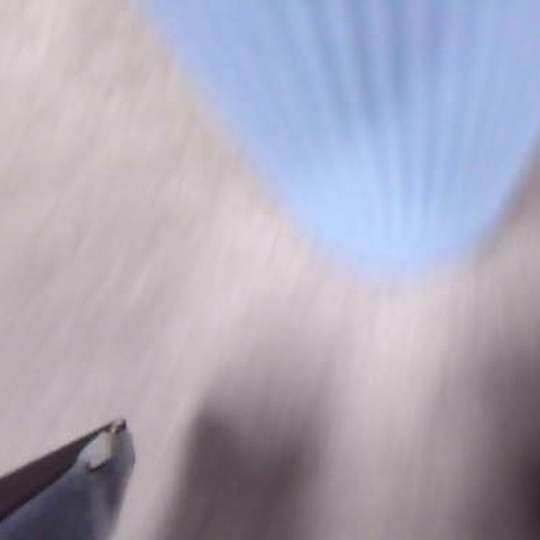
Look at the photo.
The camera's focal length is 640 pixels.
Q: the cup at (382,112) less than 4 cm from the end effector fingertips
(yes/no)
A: No.
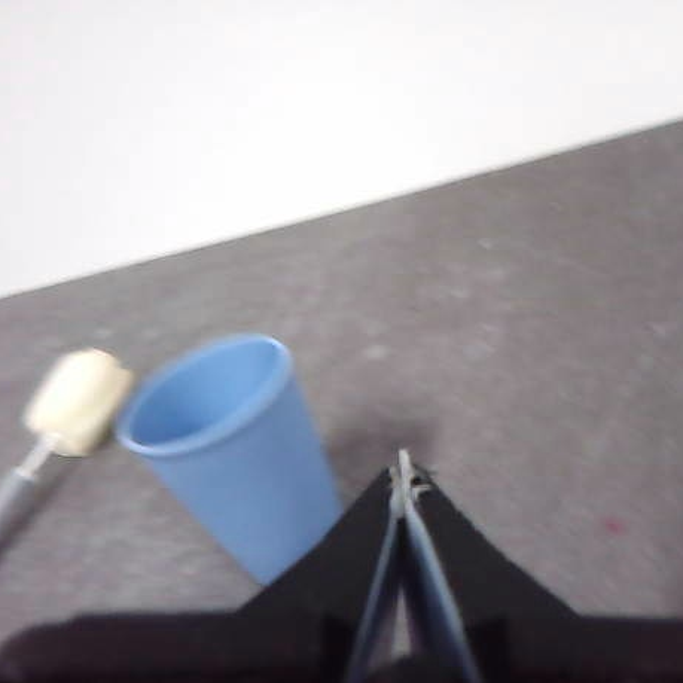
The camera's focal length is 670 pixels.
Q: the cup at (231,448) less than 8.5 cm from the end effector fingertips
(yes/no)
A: No.
